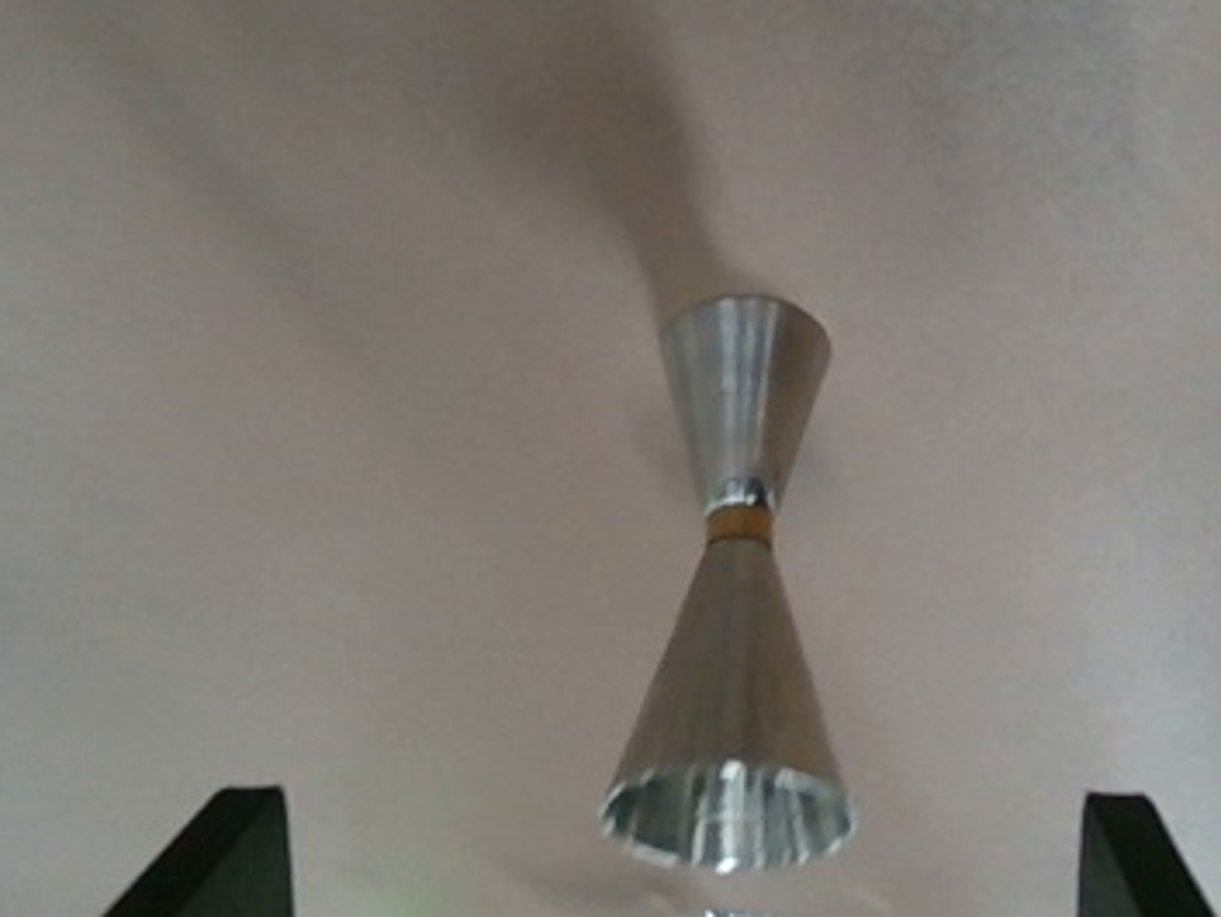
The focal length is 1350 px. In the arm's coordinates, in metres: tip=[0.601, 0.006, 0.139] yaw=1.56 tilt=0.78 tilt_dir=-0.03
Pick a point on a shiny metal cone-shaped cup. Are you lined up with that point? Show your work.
Shiny metal cone-shaped cup: at (731, 780)
Spot straight below the gripper: (715, 99)
Error right in the picture ≈ 0.002 m
Error up in the picture ≈ -0.076 m
Picture right, in the arm's axes = (cos(yaw), sin(yaw)) = (cos(1.56), sin(1.56)) = (0.011, 1.000)
Picture up, in the arm's axes = (-sin(yaw), cos(yaw)) = (-1.000, 0.011)
Move = error right × picture right + error up × picture up = 0.002 × (0.011, 1.000) + (-0.076) × (-1.000, 0.011) = (0.076, 0.001) m
New position = tip + move = (0.601, 0.006) + (0.076, 0.001) = (0.677, 0.007) m
Distance to move = √(0.076² + 0.001²) = 0.076 m
Lined up (within 0.02 m)? 0.076 ≥ 0.02, so no
